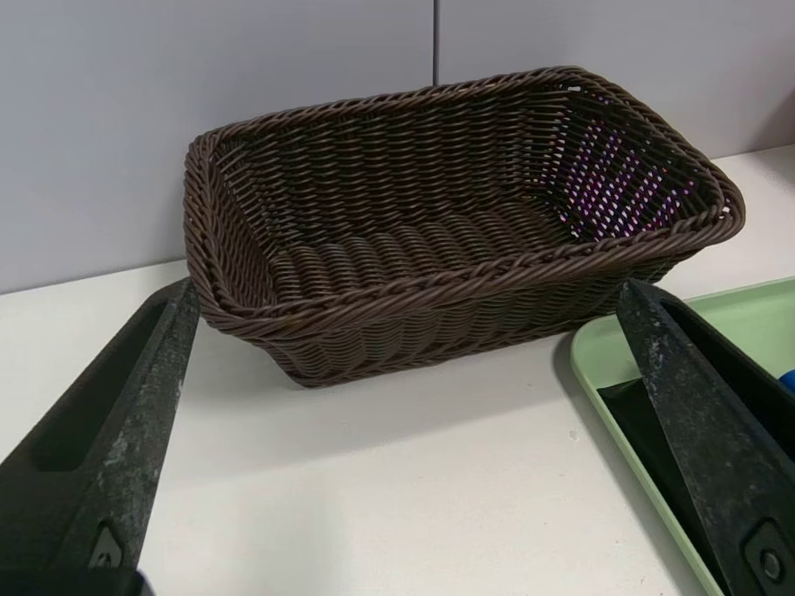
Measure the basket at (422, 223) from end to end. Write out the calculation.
Real size ≈ 29.5 cm
Edge pixels: (190, 271), (714, 165)
Apparent size = √((714 − 190)² + (271 − 165)²) = 535 px
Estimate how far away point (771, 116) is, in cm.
48.2
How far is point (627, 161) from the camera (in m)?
0.371
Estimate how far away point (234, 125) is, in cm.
38.8
